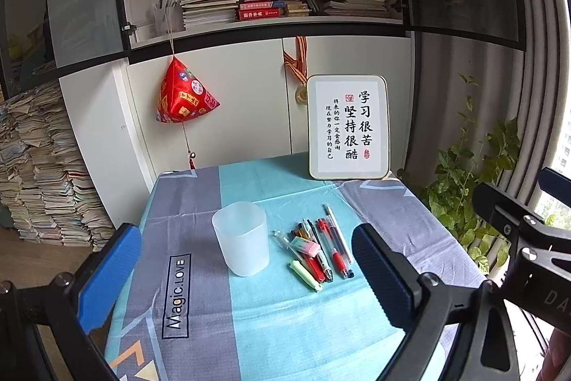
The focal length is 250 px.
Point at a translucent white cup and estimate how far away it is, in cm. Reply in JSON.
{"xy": [240, 223], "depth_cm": 37.1}
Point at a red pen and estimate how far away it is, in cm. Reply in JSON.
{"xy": [336, 256], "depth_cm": 35.6}
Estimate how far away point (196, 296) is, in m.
0.325
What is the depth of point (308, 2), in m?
0.867
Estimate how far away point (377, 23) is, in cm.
74.8
